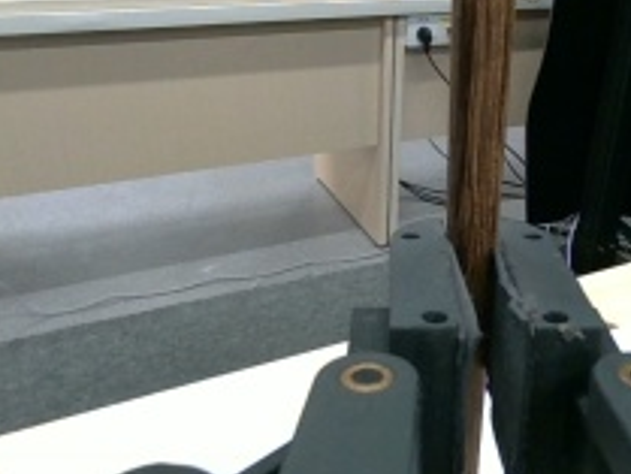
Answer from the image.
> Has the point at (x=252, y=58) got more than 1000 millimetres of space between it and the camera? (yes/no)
Yes.
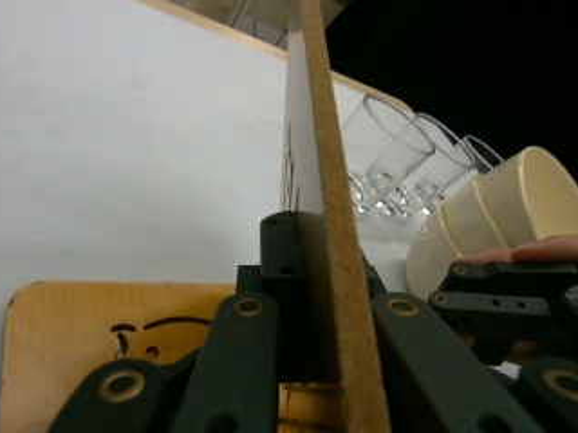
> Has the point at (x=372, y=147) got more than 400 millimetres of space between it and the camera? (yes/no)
No.
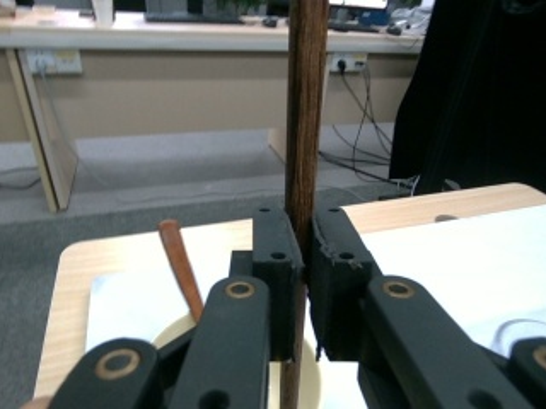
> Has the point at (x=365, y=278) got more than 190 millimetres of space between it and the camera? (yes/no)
No.
